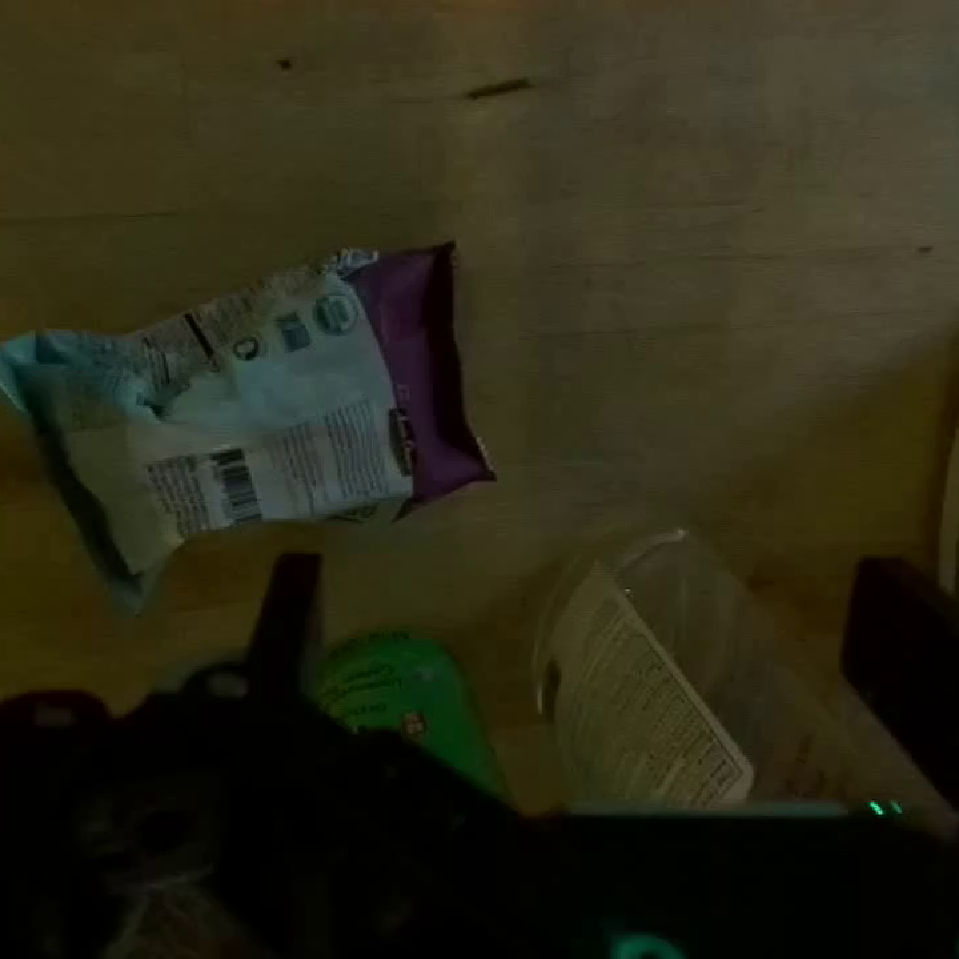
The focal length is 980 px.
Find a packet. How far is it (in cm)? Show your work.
Position in the image: (268, 410)
Edge pixels: (52, 479), (460, 371)
Size in pixels = √((460 − 52)² + (479 − 371)²) = 422 px
Physical size ≈ 12.8 cm
Depth = focal length × physical size ÷ size in pixels = 980 × 12.8 ÷ 422 = 29.7 cm
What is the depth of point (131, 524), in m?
0.286
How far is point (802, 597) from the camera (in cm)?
38.6
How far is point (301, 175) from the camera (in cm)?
30.6
